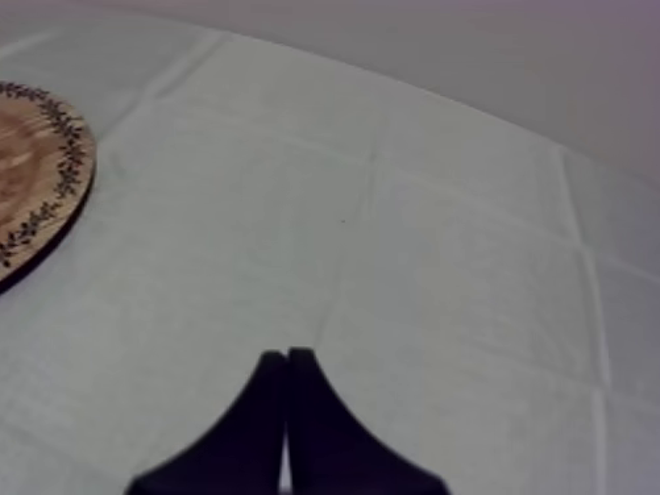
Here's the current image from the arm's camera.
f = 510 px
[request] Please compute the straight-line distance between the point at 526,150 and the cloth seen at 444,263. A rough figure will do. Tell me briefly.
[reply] It comes to 256 mm.
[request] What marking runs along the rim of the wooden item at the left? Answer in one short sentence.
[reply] A band of dark leafy sprigs runs along its rim.
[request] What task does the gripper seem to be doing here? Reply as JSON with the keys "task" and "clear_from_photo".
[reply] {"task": "unknown; the gripper is over a mostly empty covered surface and holds nothing visible", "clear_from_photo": false}
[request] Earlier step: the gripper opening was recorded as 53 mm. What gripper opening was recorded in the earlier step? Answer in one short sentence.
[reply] The recorded gripper opening was 53 mm.
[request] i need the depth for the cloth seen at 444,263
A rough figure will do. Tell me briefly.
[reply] 400 mm, roughly.
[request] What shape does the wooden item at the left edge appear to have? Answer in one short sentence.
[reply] It appears to be round, though only part of it is in view.
